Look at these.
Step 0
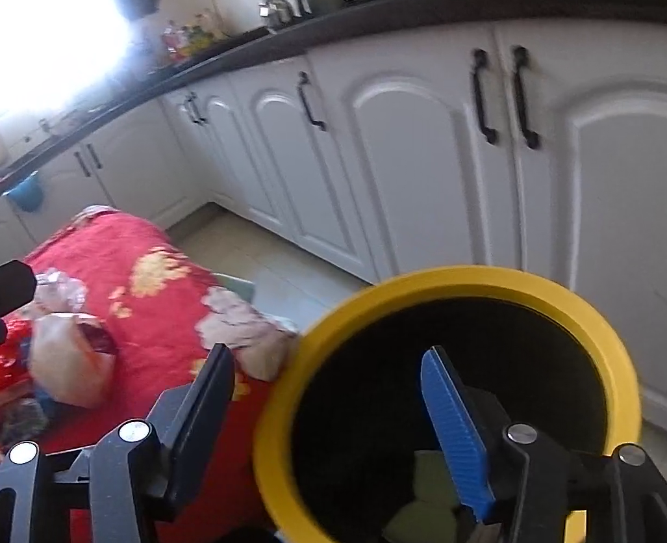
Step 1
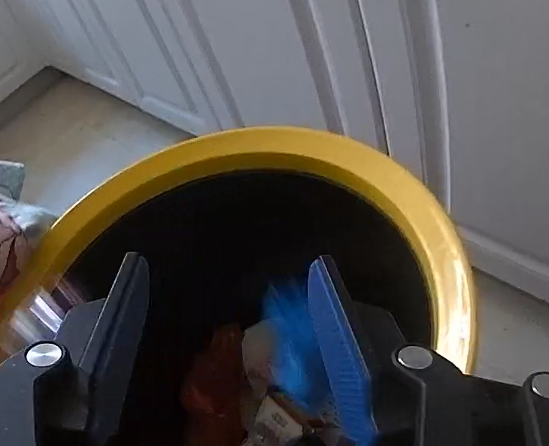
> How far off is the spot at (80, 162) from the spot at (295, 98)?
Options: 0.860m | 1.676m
0.860m
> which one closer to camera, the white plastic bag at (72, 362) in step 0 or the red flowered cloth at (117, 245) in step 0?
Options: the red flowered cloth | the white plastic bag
the white plastic bag
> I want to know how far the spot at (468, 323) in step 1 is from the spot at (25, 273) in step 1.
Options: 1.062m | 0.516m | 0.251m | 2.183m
0.251m
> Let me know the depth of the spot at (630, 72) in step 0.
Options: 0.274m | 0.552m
0.274m
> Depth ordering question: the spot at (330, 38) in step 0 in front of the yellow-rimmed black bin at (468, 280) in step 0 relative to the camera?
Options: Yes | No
No
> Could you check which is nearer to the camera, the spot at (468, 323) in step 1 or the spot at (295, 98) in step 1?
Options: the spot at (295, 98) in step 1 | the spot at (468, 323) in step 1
the spot at (468, 323) in step 1
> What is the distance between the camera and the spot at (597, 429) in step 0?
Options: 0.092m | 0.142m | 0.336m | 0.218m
0.218m
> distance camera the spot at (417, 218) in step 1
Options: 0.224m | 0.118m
0.224m
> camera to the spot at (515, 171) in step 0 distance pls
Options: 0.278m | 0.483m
0.483m
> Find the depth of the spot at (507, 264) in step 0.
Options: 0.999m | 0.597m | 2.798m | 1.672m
0.597m
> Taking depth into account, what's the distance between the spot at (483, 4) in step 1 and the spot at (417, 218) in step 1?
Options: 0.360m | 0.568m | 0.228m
0.228m
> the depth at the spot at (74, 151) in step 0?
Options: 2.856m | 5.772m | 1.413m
1.413m
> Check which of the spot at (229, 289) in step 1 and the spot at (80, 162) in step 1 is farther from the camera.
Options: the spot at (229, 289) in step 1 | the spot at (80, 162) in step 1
the spot at (80, 162) in step 1
